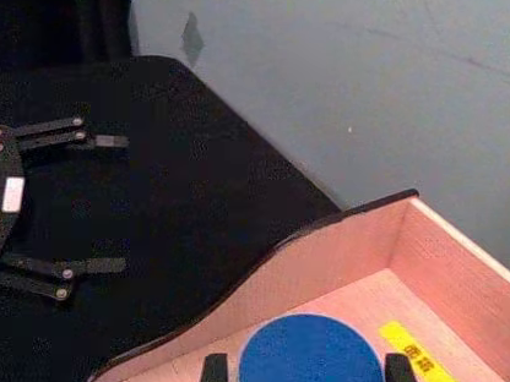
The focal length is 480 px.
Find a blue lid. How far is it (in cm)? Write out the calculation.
Pixel: (309, 375)
Edge pixels: (238, 378), (383, 378)
Apparent span = 383 - 238 = 145 px
Actual span ≈ 4.7 cm
Depth = focal length · actual span / apparent span = 480 · 4.7 / 145 = 15.6 cm
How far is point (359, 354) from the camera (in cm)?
16.1
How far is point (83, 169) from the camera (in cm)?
48.9
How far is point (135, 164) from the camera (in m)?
0.50
